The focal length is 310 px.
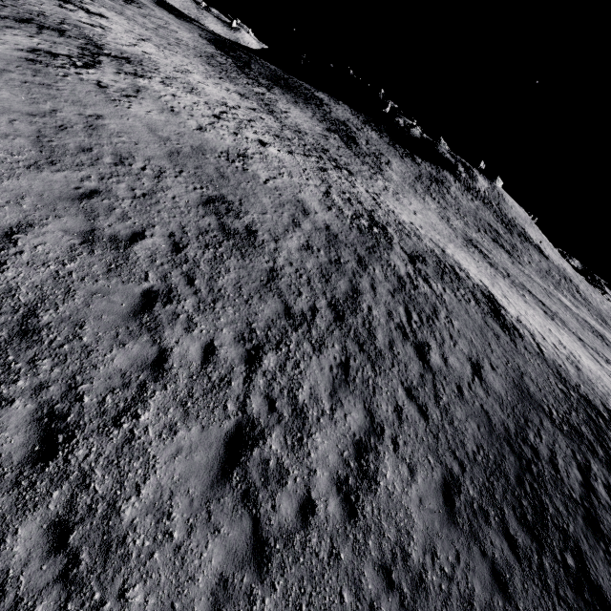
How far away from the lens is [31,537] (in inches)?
170

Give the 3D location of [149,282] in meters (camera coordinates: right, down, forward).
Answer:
(-4.09, -0.61, 8.00)

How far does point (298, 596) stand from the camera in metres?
5.29

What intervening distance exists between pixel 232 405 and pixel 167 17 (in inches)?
2890

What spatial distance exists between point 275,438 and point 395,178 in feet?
161

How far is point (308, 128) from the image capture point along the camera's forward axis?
1618 inches

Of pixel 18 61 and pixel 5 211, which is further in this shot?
pixel 18 61

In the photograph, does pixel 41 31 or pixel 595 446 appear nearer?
pixel 595 446

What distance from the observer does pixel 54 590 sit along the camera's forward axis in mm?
4129

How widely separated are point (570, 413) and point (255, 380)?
15.0 m

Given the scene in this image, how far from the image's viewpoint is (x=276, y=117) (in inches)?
1321

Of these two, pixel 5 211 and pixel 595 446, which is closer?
pixel 5 211

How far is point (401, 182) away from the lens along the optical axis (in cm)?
4731

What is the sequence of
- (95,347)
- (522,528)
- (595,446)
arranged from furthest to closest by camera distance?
(595,446) > (522,528) > (95,347)

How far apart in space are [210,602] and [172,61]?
32905 millimetres

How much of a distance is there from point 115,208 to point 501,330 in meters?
19.3

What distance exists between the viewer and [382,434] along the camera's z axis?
8.35 meters

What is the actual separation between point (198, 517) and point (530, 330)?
22646 millimetres

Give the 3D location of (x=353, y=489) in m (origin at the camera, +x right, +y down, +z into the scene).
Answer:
(1.10, 4.20, 6.98)

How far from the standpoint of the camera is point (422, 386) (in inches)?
414

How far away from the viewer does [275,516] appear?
19.4 feet

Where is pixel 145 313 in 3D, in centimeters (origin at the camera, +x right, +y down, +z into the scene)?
(-386, 20, 737)

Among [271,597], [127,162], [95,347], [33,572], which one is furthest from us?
[127,162]
